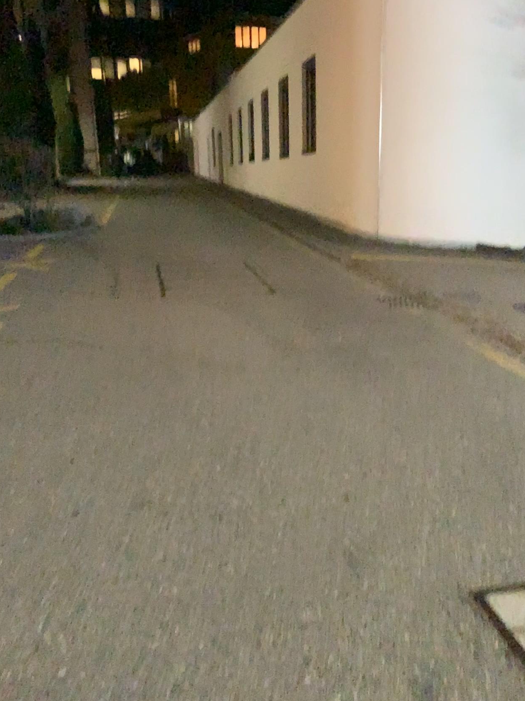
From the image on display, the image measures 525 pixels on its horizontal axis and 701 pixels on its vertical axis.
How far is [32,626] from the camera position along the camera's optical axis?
6.64 feet

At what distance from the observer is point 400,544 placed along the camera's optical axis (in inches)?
96.3

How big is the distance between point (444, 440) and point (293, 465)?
2.67 ft

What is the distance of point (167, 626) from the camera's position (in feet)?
6.64

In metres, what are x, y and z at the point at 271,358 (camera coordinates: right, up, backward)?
(0.06, -0.06, -4.72)

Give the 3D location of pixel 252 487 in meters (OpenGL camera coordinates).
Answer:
(-0.04, -0.58, -2.86)

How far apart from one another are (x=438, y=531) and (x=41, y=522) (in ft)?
4.97

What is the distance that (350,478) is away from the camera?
9.68 feet

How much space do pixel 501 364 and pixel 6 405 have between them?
10.4 feet

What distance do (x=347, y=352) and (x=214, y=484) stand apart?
220cm

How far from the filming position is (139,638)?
1970 millimetres

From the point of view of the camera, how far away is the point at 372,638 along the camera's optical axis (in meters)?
1.96

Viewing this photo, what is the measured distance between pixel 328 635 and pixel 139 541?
82 centimetres

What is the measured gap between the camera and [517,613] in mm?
2048

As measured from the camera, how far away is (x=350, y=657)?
1893 mm

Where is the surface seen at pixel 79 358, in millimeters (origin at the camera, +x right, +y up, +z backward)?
(-1286, -56, -4706)

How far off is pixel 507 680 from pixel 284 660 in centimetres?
60

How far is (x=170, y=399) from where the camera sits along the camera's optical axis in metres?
3.90
